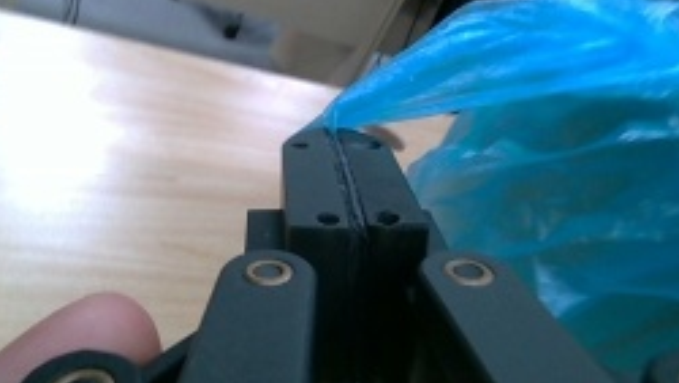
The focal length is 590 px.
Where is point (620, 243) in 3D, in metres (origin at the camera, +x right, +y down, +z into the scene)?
(0.063, 0.011, 0.141)

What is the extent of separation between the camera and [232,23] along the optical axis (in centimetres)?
260.1

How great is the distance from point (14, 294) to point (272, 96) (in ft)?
1.076

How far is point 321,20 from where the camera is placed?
194.2 cm

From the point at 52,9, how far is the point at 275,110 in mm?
1697

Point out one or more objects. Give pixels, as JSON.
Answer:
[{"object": "blue film", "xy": [642, 148]}]

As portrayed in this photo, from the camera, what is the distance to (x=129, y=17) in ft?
7.160

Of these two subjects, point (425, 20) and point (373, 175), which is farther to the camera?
point (425, 20)

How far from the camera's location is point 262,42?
2668 millimetres

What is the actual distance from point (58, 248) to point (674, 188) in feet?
0.802

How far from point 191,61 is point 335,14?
60.44 inches

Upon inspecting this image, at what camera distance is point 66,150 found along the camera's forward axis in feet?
1.069

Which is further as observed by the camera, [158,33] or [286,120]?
[158,33]

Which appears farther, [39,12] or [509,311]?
[39,12]

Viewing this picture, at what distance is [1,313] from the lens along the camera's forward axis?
0.226 metres

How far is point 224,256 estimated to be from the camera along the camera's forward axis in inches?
12.68

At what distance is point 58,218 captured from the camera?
0.925ft

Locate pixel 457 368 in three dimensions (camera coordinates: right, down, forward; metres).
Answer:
(0.012, 0.018, 0.065)
